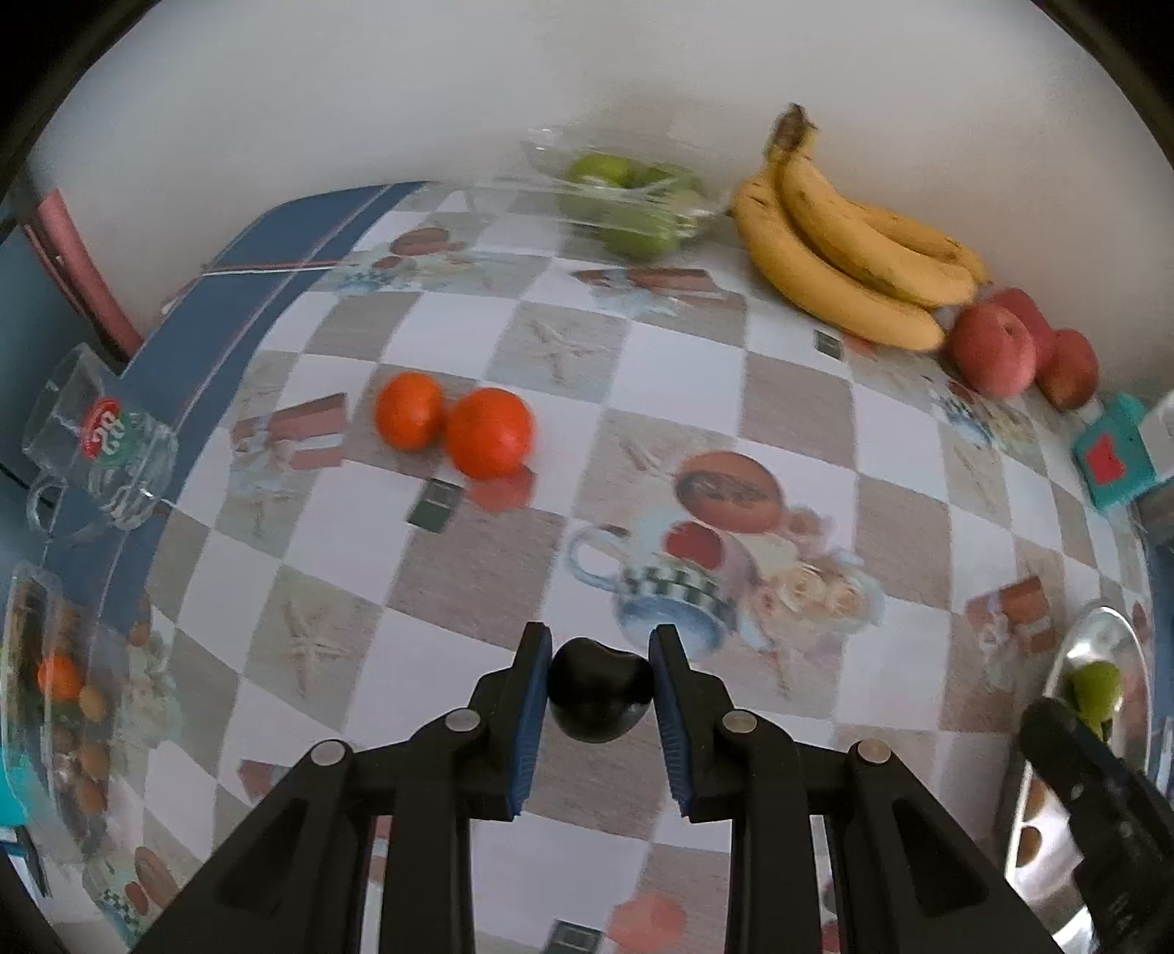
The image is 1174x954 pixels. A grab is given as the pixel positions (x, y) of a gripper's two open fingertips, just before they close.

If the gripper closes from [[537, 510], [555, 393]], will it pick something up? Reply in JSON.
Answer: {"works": false, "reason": "slips"}

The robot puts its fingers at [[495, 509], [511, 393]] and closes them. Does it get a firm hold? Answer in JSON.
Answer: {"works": true}

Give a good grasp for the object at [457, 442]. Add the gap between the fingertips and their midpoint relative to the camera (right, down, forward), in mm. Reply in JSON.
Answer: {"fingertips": [[430, 472], [558, 425]], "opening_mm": 62, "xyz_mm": [-45, -31, 197]}

